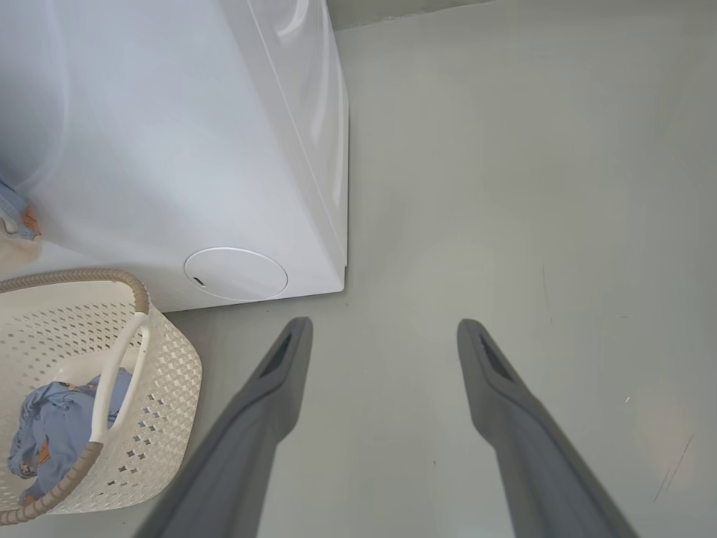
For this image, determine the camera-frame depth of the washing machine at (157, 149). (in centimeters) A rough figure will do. 26 centimeters.
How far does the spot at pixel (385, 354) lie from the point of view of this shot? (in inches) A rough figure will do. 16 inches.
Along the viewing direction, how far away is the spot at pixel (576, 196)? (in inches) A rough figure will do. 18 inches.
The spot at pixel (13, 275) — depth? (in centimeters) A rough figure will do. 39 centimeters.
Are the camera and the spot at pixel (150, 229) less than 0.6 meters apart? Yes.
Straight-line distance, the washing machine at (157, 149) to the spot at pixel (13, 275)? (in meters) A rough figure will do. 0.28 meters.
